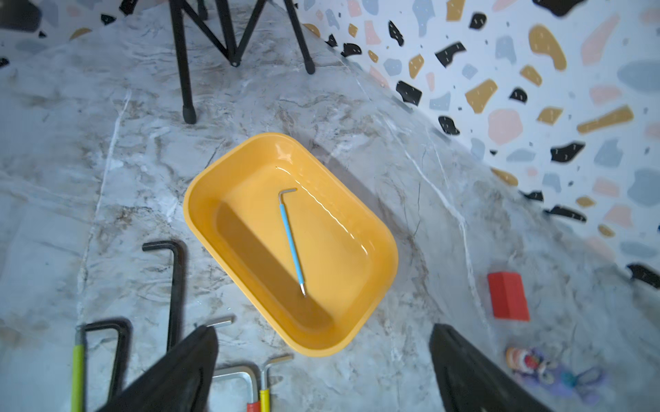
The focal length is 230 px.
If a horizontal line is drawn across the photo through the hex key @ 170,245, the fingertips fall below it.
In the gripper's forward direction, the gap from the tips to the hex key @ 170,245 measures 7 inches.
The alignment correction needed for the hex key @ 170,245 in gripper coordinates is 8 inches to the left and 3 inches down.
